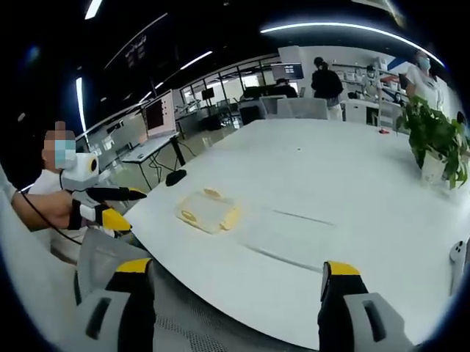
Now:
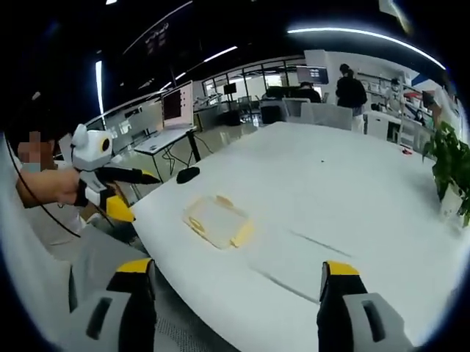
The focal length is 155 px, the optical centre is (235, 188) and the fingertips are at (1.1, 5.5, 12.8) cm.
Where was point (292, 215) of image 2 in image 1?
[276, 198]
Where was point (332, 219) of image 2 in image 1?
[314, 196]
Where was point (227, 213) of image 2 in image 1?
[215, 203]
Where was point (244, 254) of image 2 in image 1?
[235, 235]
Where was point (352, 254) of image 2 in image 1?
[337, 224]
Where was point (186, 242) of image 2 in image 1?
[179, 233]
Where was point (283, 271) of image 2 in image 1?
[272, 245]
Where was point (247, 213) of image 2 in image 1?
[235, 200]
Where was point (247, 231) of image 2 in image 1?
[236, 215]
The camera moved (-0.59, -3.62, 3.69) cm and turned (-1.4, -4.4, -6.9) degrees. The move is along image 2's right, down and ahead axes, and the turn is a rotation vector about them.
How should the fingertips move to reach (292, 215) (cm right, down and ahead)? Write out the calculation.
Same point in image 1: (276, 198)
Lens distortion: too large to triangulate
Depth by eye ~ 33.4 cm
Right of the camera ~ 13.0 cm
Down from the camera ~ 6.4 cm
From the fingertips = (right, down, depth) - fingertips = (13.0, 6.4, 33.4) - (1.1, 5.5, 12.8) = (11.9, 0.9, 20.6) cm
Between the fingers? no
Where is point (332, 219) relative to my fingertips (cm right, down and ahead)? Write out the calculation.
Same point in image 1: (314, 196)
Lens distortion: too large to triangulate
Depth by eye ~ 29.5 cm
Right of the camera ~ 21.7 cm
Down from the camera ~ 7.1 cm
From the fingertips = (right, down, depth) - fingertips = (21.7, 7.1, 29.5) - (1.1, 5.5, 12.8) = (20.6, 1.6, 16.7) cm
Between the fingers? no
